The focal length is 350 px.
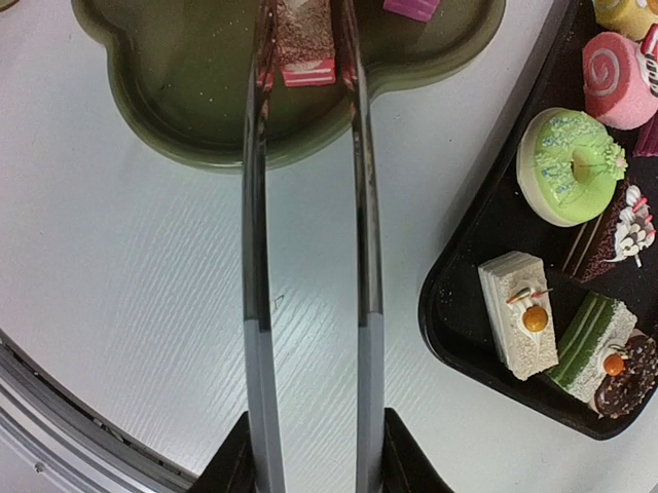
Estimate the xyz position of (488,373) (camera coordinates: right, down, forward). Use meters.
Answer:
(0.095, 0.072, 0.178)

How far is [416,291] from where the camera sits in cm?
19.5

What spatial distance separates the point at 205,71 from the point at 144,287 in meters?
0.132

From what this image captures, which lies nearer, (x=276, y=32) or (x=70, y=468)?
(x=276, y=32)

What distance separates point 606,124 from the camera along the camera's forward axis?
0.558 feet

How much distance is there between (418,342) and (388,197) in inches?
3.43

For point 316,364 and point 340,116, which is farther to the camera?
point 316,364

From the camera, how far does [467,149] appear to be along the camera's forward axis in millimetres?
183

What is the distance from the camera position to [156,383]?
0.207 meters

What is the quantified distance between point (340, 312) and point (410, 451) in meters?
0.128

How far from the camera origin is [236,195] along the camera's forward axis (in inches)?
7.42

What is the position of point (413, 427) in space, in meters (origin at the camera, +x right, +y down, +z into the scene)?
(0.061, 0.120, 0.209)

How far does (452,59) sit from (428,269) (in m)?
0.119

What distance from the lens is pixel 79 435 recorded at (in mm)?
208

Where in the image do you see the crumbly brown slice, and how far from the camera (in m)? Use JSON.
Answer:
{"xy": [305, 42], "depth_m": 0.139}

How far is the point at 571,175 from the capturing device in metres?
0.151

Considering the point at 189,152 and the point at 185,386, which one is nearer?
the point at 189,152

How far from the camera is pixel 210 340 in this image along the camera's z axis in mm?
201
